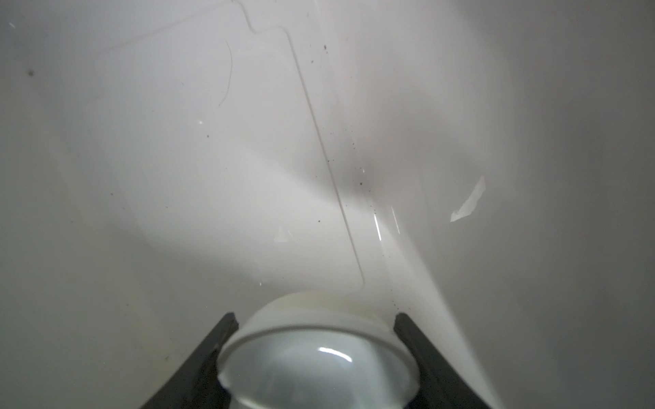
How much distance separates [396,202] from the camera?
0.160 metres

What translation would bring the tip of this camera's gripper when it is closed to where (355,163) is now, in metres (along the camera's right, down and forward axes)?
(0.026, -0.071, 0.059)

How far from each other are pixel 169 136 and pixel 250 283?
0.109 metres

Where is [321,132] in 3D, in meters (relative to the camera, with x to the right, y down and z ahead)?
(0.003, -0.038, 0.148)

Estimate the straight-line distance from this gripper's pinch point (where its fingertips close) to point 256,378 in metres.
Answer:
0.032

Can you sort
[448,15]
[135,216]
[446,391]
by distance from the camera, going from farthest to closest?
[135,216], [448,15], [446,391]

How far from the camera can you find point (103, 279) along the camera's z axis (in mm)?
167

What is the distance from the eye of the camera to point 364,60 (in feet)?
0.459

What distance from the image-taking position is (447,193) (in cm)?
15.9

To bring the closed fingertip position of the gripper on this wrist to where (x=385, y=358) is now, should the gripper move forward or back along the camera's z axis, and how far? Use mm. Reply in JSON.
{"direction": "back", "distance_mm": 30}

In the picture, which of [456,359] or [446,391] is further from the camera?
[456,359]

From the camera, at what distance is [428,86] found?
0.472 feet

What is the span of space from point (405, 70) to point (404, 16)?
28 millimetres

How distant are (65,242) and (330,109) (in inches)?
7.95

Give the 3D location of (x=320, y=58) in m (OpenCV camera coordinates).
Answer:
(0.002, -0.078, 0.138)

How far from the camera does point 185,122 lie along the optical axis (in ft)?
0.478

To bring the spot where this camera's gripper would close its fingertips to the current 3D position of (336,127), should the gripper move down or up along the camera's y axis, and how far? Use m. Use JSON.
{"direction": "up", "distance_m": 0.092}

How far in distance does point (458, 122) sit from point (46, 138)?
26.5 centimetres

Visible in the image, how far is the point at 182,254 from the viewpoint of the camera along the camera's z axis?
16.4 cm

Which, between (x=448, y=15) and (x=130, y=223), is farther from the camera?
(x=130, y=223)

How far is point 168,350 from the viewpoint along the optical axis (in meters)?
0.181

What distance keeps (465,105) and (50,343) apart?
1.124 ft

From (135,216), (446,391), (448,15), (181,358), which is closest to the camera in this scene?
(446,391)

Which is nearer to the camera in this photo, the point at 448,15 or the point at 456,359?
the point at 448,15

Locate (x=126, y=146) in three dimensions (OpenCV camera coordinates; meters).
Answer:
(-0.124, -0.030, 0.148)

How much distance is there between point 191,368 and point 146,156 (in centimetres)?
13.3

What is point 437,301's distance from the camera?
17.8 cm
